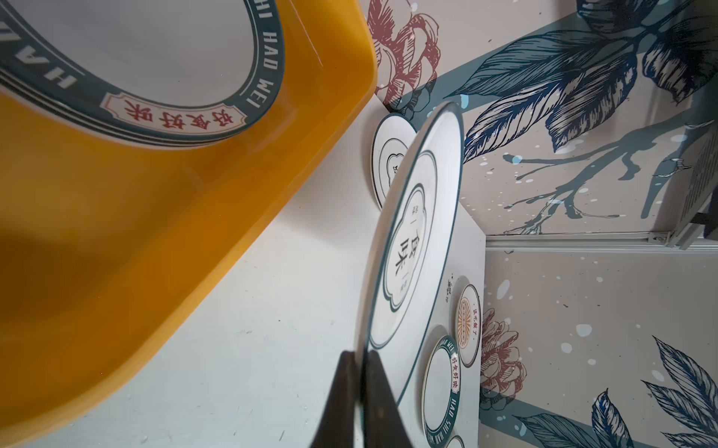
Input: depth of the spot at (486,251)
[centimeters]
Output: 88.4 cm.
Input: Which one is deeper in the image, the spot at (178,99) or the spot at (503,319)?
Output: The spot at (503,319).
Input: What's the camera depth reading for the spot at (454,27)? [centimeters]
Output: 30.9 cm.
